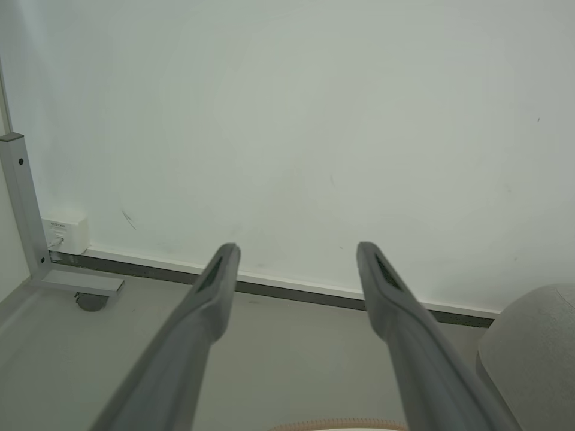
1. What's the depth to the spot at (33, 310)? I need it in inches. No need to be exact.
25 in.
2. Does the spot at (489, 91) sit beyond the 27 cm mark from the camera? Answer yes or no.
Yes.
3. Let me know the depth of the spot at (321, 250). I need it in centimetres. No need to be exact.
76 cm.
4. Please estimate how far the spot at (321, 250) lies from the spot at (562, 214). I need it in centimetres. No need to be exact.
62 cm.
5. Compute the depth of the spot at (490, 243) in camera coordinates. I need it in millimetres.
746 mm.
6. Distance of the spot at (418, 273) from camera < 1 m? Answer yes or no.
Yes.
